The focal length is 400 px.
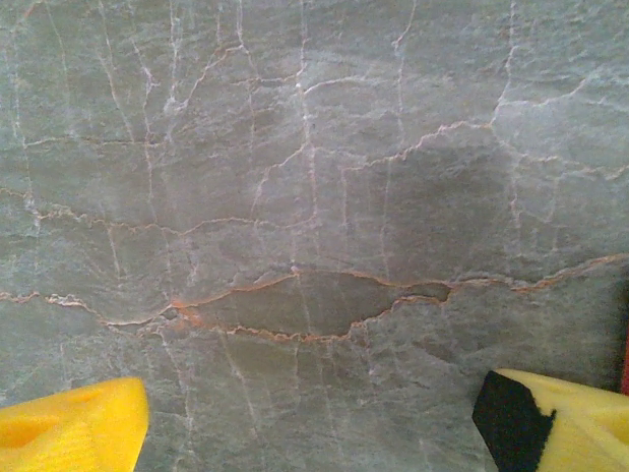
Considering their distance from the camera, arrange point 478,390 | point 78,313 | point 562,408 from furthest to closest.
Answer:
point 78,313
point 478,390
point 562,408

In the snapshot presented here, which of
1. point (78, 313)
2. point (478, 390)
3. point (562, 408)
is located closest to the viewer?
point (562, 408)

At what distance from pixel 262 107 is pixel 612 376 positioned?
99 millimetres

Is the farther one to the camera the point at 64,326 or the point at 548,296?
the point at 64,326

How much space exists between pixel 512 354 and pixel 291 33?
9.0 centimetres

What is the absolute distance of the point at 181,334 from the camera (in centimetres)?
11.2

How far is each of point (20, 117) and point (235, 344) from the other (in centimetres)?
9.5

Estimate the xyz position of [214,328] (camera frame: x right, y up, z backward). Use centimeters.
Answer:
(-2.7, -2.5, -10.9)

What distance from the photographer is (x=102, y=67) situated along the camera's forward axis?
0.110 meters

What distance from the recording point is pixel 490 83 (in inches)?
3.33

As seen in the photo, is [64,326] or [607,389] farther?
[64,326]

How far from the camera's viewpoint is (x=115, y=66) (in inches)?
4.29

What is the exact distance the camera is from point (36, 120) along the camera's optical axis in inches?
4.66

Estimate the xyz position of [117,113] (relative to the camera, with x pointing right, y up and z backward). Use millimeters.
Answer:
(-55, 34, -110)

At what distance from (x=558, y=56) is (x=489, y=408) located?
0.078 m

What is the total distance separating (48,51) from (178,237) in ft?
0.221

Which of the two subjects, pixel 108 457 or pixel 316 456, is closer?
pixel 108 457

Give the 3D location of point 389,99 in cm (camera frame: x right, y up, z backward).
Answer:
(1.7, 3.1, -9.0)

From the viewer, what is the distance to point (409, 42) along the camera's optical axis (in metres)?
0.088

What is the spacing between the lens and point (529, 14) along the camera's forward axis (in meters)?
0.081

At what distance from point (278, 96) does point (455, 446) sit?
94 mm

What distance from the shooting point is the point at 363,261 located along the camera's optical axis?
0.315ft

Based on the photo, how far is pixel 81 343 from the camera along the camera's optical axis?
0.401 feet
